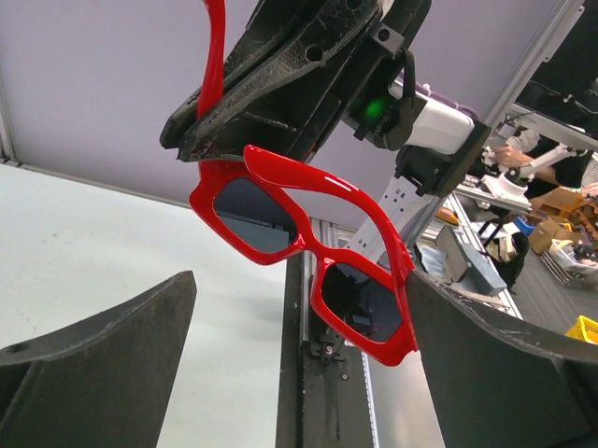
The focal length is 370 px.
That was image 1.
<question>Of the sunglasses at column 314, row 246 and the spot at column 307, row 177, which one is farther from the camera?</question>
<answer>the sunglasses at column 314, row 246</answer>
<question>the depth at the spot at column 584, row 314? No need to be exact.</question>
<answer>232 centimetres</answer>
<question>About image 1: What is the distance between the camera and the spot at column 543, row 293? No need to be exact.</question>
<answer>236 centimetres</answer>
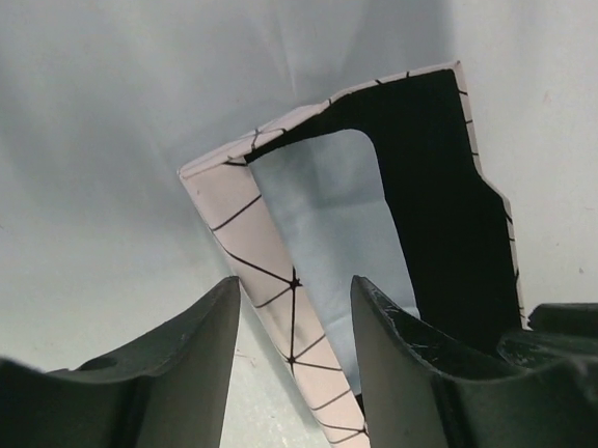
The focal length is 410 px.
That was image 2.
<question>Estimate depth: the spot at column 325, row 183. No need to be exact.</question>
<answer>16 centimetres</answer>
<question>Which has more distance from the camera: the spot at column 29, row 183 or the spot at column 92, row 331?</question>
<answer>the spot at column 92, row 331</answer>
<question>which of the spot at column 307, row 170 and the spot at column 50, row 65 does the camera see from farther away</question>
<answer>the spot at column 307, row 170</answer>
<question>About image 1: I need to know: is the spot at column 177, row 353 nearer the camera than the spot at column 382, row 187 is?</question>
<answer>yes</answer>
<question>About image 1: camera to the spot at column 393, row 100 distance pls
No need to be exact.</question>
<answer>31 centimetres</answer>
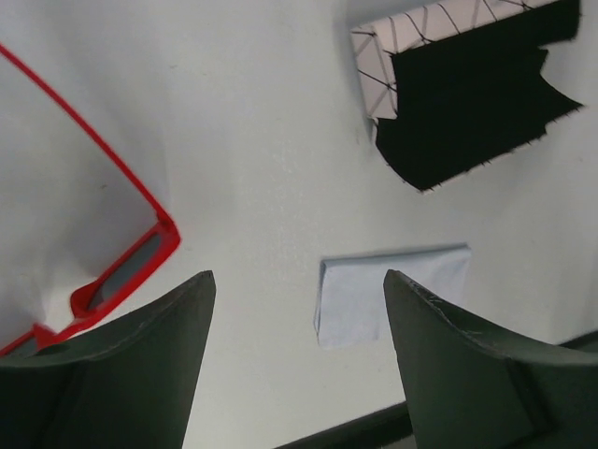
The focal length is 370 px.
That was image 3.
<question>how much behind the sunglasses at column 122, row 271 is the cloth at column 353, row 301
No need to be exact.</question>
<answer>8 centimetres</answer>
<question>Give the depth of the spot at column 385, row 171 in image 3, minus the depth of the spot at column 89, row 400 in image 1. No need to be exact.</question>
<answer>18 centimetres</answer>
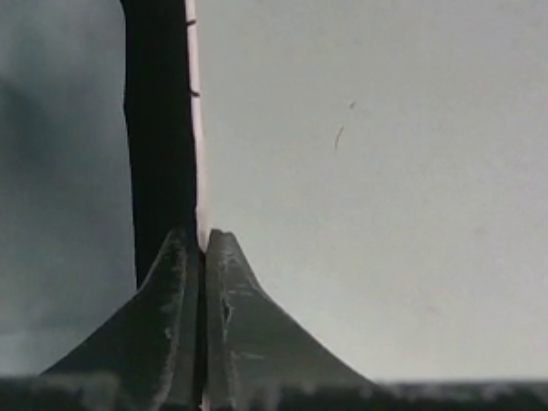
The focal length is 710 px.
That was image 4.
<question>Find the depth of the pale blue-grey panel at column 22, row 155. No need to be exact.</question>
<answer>18 centimetres</answer>
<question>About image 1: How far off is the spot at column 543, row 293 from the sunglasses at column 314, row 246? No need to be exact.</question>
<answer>270 centimetres</answer>
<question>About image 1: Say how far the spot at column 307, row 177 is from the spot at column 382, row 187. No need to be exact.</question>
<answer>81 centimetres</answer>
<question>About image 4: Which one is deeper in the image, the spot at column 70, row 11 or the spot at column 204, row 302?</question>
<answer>the spot at column 70, row 11</answer>
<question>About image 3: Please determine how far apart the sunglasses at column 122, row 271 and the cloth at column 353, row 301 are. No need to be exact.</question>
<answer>16 centimetres</answer>
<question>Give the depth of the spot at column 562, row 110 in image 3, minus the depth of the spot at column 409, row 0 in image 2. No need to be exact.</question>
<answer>10 centimetres</answer>
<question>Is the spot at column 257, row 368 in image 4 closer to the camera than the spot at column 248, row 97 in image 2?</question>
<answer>yes</answer>
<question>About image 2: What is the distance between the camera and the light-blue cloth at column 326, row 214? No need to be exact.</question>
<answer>17 centimetres</answer>
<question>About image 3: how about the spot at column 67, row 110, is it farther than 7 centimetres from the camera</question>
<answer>yes</answer>
